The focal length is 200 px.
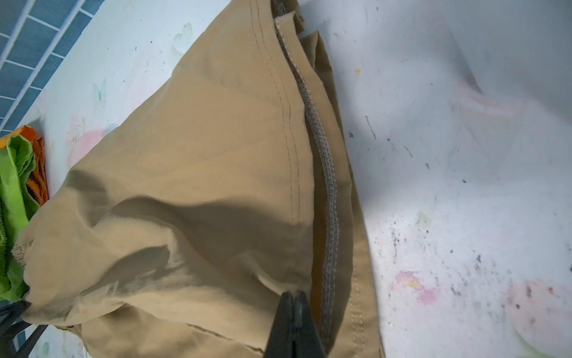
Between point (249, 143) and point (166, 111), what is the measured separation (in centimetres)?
10.6

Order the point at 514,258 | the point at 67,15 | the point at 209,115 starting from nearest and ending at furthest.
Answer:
the point at 514,258
the point at 209,115
the point at 67,15

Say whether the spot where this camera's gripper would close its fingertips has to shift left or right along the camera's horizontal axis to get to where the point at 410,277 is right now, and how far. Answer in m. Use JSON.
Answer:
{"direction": "right", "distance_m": 0.087}

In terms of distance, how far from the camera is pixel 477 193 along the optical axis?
12.8 cm

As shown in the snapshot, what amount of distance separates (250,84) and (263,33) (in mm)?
34

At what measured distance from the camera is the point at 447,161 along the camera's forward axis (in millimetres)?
134

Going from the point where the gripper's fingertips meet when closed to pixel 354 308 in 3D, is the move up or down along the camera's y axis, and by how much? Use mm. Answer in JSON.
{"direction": "down", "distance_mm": 40}

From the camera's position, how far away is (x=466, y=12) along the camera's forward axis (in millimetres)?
127

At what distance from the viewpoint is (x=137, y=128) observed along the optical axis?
0.749 ft

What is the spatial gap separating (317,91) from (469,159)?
10.8 cm

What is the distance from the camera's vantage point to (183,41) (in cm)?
23.8

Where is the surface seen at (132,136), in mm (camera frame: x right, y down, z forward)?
(-183, -52, 232)

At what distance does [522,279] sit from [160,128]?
31.0cm

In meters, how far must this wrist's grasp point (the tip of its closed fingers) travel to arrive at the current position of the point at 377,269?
0.09

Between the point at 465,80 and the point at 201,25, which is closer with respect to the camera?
the point at 465,80

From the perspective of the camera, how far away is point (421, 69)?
5.48 inches

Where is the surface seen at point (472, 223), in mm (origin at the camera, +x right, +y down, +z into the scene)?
(117, 23, 129)

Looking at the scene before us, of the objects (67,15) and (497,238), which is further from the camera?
(67,15)

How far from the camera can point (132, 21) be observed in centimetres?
27.9

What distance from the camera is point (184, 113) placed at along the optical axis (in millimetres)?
195

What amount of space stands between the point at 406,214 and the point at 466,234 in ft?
0.12

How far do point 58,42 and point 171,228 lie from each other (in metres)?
0.45

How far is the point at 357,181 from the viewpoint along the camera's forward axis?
0.521 ft

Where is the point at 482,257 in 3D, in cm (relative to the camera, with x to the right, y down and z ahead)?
(12.2, 4.3, 12.8)

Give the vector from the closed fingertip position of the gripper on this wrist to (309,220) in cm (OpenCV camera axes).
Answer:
(1.5, -2.7, 4.9)

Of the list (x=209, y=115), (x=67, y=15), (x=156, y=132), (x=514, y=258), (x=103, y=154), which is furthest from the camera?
(x=67, y=15)

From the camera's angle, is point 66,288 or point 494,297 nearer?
point 494,297
